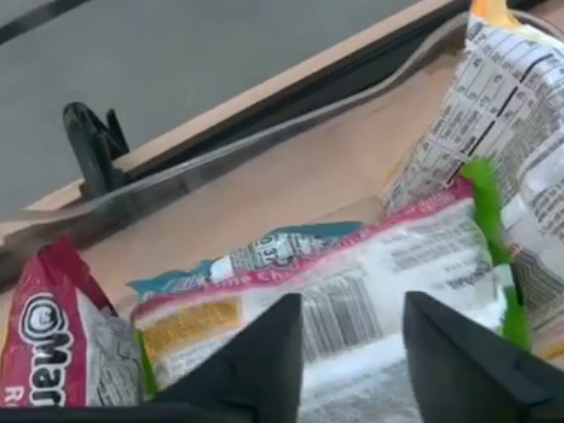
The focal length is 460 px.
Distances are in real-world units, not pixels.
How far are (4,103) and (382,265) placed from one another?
5.443 feet

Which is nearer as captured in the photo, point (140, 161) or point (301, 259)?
point (301, 259)

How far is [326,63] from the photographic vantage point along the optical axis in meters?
0.289

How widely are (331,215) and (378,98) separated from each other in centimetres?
8.2

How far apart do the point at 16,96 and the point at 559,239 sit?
168.5 cm

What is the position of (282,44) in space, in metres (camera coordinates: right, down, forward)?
(0.006, -0.495, 1.401)

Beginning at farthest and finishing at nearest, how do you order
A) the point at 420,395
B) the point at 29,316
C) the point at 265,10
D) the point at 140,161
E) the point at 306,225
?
1. the point at 265,10
2. the point at 140,161
3. the point at 306,225
4. the point at 29,316
5. the point at 420,395

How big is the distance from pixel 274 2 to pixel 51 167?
83.0cm

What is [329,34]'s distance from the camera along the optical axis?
1.384m

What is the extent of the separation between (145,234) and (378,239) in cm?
16.7

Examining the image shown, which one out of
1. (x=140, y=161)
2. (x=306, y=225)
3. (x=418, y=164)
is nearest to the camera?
(x=418, y=164)

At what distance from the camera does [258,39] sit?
1.425 metres

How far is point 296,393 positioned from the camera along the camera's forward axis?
9.0 centimetres

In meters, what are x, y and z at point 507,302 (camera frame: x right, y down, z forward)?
(0.072, 0.029, 0.140)

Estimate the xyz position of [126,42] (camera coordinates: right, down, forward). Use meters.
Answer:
(-0.487, -0.533, 1.518)

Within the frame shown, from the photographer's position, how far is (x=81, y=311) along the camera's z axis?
0.158m

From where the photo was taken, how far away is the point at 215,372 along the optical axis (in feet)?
0.219

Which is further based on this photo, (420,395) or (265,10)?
(265,10)

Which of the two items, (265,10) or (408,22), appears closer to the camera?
(408,22)

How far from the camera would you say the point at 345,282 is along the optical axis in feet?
0.467

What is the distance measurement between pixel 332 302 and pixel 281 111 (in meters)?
0.166

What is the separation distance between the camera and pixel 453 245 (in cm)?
14.6

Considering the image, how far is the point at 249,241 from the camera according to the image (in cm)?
26.5
